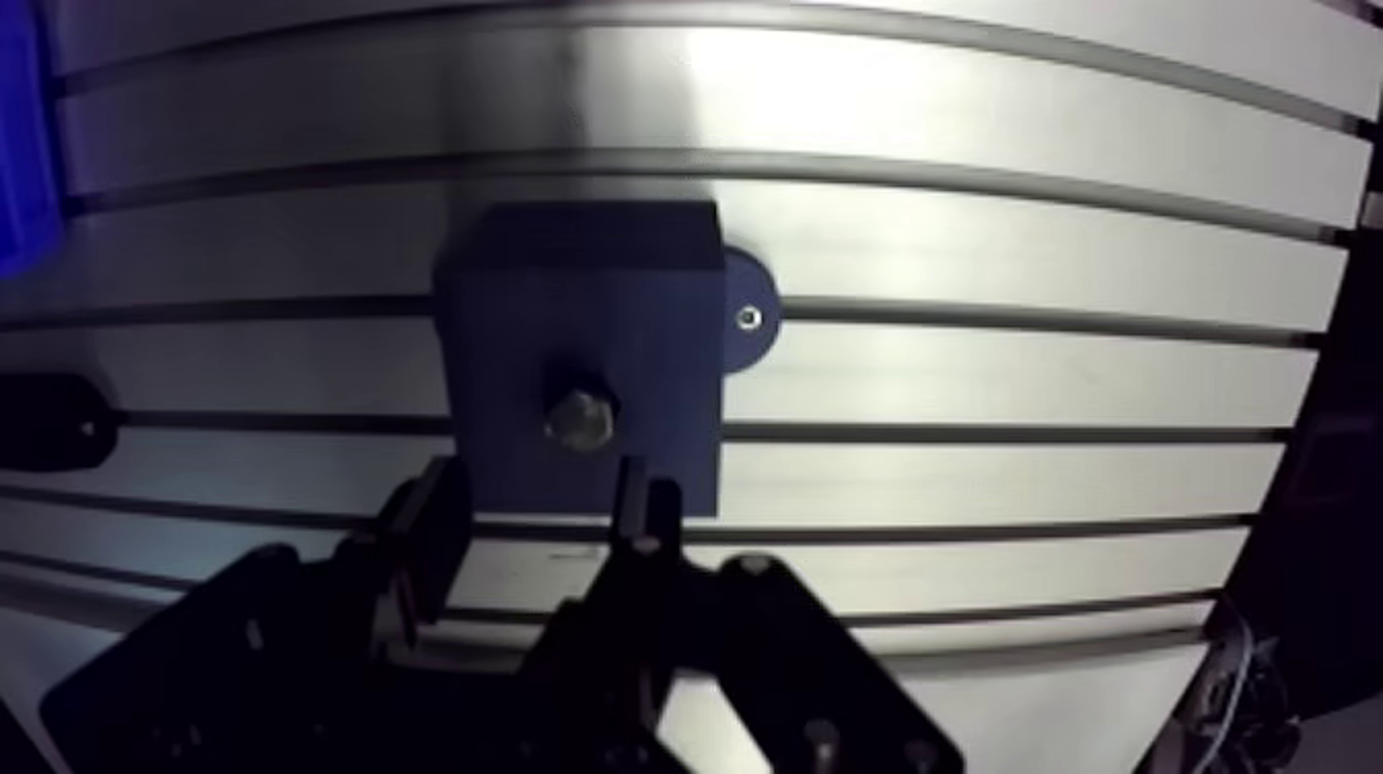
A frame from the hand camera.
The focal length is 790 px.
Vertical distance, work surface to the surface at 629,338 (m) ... 0.070
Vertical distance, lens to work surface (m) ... 0.252
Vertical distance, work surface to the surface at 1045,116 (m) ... 0.000
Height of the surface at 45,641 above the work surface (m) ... 0.016
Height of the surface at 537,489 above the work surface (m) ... 0.072
